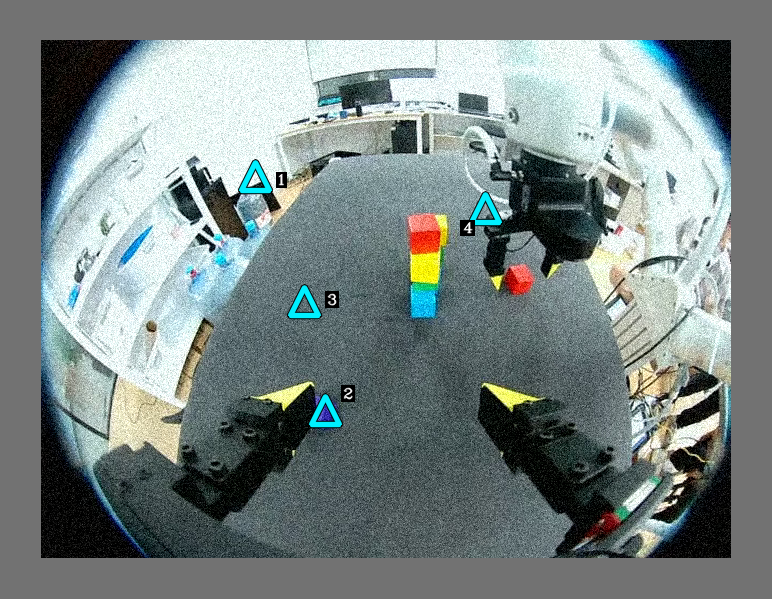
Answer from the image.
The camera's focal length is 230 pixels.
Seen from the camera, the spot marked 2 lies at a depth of 20.3 cm.
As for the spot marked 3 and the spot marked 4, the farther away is the spot marked 4.
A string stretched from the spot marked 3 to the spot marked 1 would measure 260.6 cm.
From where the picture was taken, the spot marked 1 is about 191.3 cm away.
